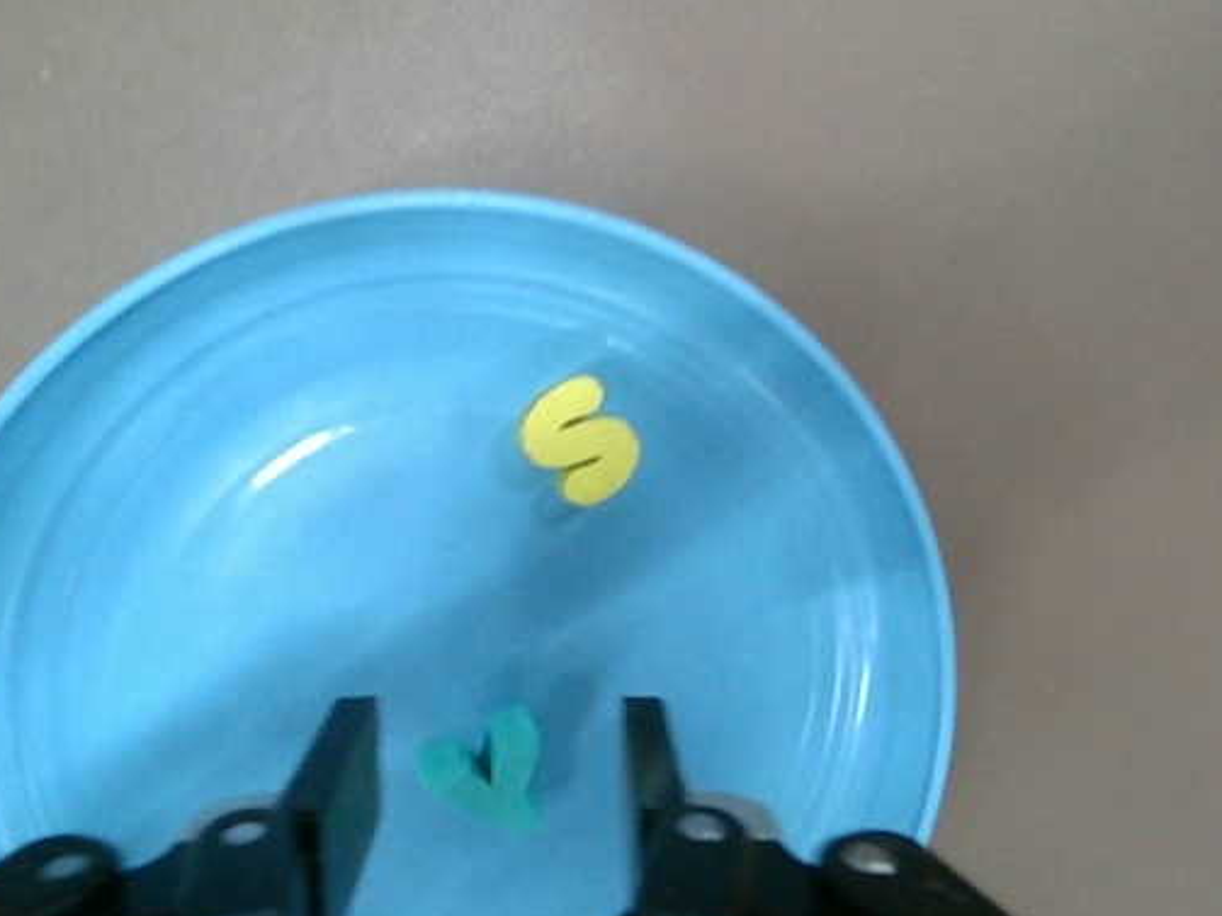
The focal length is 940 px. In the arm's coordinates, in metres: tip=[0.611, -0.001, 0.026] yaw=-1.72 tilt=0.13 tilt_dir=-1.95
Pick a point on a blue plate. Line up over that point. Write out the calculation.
Blue plate: pixel (253, 501)
Going straight down, the gripper lands at: (488, 680)
Offset right in the picture ≈ -0.044 m
Offset up in the picture ≈ 0.040 m
Picture right, in the arm's axes = (cos(yaw), sin(yaw)) = (cos(-1.72), sin(-1.72)) = (-0.149, -0.989)
Picture up, in the arm's axes = (-sin(yaw), cos(yaw)) = (0.989, -0.149)
Move = offset right · picture right + offset up · picture up = -0.044 · (-0.149, -0.989) + 0.040 · (0.989, -0.149) = (0.046, 0.038) m
Target = tip + move = (0.611, -0.001) + (0.046, 0.038) = (0.657, 0.037) m
Distance to move = √(0.046² + 0.038²) = 0.060 m
Already lined up (within 0.02 m)? 0.060 ≥ 0.02, so no
